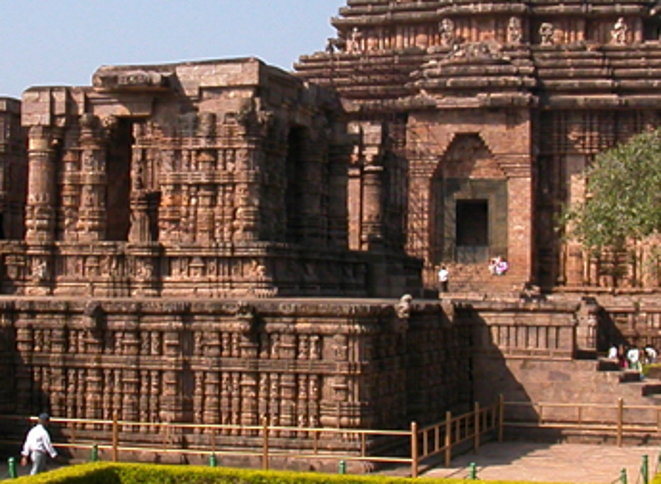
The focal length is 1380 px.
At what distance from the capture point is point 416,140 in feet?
117

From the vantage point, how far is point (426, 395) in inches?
765

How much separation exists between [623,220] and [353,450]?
1199cm

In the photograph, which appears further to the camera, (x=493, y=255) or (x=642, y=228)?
(x=493, y=255)

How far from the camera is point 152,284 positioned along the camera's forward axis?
20486 mm

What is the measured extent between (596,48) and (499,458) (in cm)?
1922

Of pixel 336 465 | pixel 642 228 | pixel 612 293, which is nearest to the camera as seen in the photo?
pixel 336 465

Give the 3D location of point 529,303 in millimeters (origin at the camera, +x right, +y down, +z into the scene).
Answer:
(3131, 963, 21841)

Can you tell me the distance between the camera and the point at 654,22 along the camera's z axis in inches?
1476

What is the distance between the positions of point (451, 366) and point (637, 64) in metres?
17.2

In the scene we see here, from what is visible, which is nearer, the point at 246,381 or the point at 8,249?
the point at 246,381

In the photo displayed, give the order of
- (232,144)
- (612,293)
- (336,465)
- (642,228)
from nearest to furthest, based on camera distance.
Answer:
(336,465) → (232,144) → (642,228) → (612,293)

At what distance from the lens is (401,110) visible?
3577 cm

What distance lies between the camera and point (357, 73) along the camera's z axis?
37.6 meters

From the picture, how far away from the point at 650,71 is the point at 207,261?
18435 millimetres

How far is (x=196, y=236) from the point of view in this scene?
20694mm

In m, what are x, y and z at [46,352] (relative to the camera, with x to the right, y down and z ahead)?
(-3.82, 1.50, 18.39)

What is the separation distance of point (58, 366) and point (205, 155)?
4.20 meters

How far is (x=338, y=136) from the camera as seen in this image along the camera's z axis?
948 inches

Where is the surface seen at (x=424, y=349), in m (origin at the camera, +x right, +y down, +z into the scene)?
(1.31, 1.51, 19.43)

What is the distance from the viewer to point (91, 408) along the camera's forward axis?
18.1 m

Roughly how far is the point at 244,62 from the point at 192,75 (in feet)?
2.81
